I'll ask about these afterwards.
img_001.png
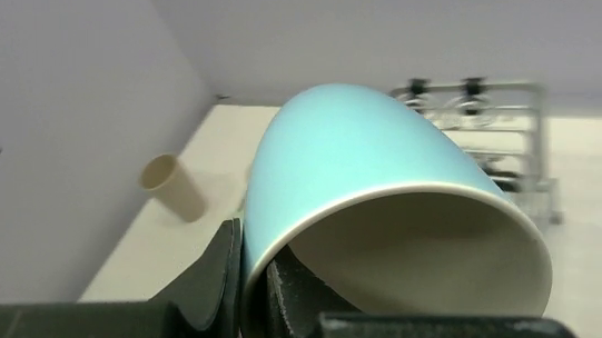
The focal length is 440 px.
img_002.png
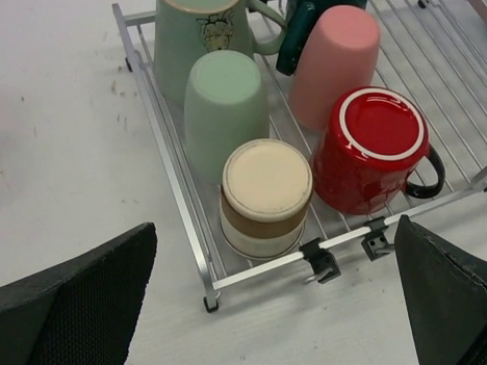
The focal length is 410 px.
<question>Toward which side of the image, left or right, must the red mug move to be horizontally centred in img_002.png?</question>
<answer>left</answer>
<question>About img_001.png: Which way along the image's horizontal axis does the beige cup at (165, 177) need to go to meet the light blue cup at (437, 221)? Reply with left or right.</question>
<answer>right</answer>
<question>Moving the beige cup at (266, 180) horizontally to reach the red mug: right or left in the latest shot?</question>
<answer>right</answer>
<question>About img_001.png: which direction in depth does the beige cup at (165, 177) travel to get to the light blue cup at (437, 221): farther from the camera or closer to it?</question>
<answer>closer</answer>
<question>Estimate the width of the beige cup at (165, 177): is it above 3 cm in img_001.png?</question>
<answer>Yep.</answer>
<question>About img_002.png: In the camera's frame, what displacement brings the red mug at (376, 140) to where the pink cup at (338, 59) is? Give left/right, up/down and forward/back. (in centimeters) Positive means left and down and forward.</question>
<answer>(+2.7, -6.9, +2.1)</answer>
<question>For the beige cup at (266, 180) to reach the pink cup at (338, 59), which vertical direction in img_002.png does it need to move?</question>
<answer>up</answer>
